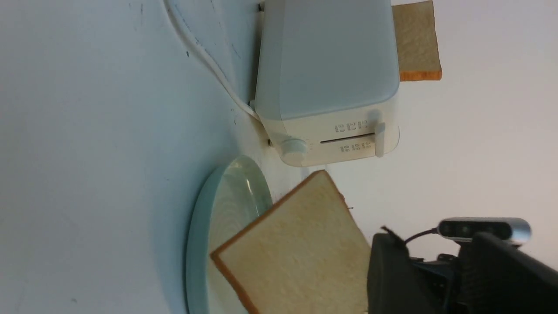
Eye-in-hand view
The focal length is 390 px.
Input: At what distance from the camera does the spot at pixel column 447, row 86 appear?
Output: Depth: 77.3 cm.
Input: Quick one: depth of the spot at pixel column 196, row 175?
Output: The spot at pixel column 196, row 175 sits about 29.6 cm away.
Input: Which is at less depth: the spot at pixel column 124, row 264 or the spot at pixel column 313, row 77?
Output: That would be the spot at pixel column 124, row 264.
